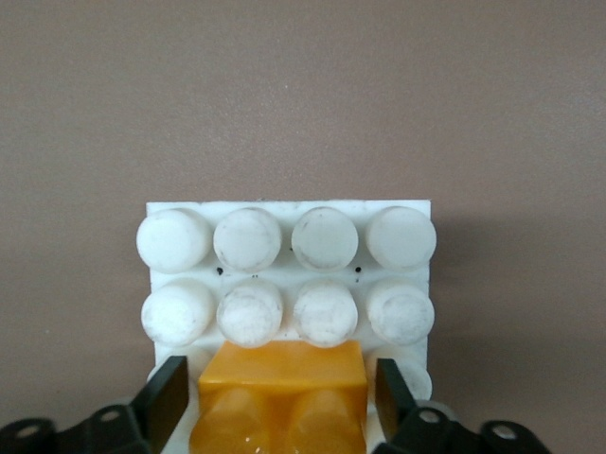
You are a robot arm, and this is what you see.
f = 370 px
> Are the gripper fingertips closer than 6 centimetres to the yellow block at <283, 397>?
yep
